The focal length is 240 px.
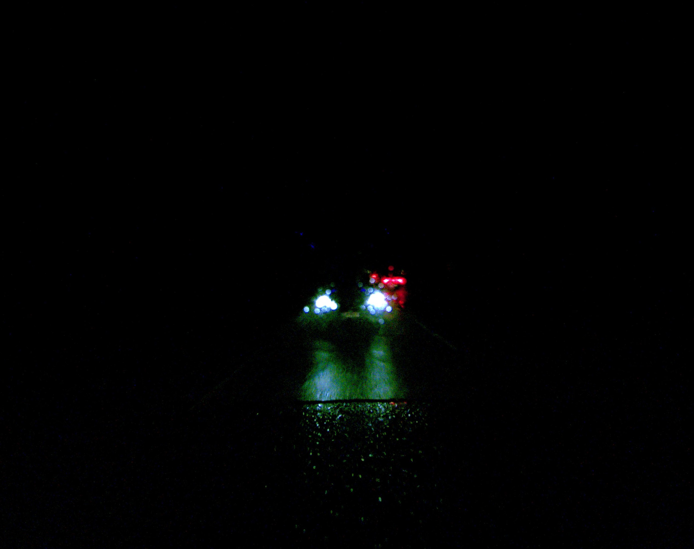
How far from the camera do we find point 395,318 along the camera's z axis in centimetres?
894

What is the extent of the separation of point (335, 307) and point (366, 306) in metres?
0.84

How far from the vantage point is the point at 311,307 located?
1162cm

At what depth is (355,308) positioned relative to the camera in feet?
21.0

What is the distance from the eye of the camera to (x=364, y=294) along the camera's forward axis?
7.17 m

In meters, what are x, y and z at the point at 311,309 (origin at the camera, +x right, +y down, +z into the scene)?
(-1.68, 1.48, 11.14)

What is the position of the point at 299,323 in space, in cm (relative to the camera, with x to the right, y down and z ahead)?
(-170, 161, 851)

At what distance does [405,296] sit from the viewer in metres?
16.5

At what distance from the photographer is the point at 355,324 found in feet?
21.0

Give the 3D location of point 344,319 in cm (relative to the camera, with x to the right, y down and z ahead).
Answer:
(-10, 110, 633)

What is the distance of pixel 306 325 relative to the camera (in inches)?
321

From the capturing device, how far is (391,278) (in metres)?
20.2

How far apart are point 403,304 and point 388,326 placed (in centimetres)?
523

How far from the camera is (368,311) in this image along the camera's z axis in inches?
251
